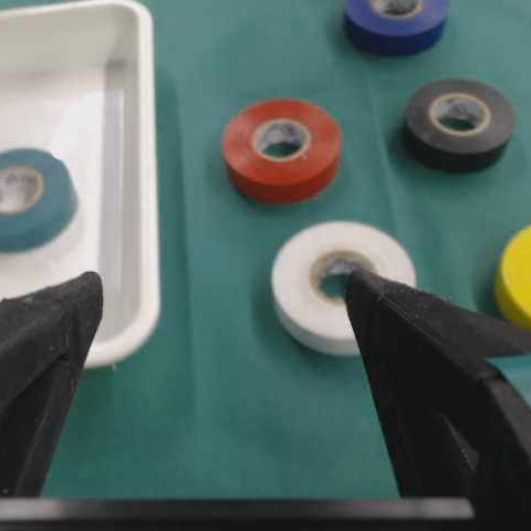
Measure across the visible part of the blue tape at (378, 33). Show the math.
Physical span ≈ 6.8 cm
Edges: (345, 27), (444, 27)
Span in pixels = 444 − 345 = 99 px
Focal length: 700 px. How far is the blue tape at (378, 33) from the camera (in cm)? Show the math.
Distance = focal length × physical span / span in pixels = 700 × 6.8 / 99 = 48.1 cm
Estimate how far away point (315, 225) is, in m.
0.42
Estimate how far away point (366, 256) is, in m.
0.38
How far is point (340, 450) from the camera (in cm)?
34.4
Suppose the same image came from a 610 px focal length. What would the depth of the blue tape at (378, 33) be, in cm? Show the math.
Distance = focal length × physical span / span in pixels = 610 × 6.8 / 99 = 41.9 cm
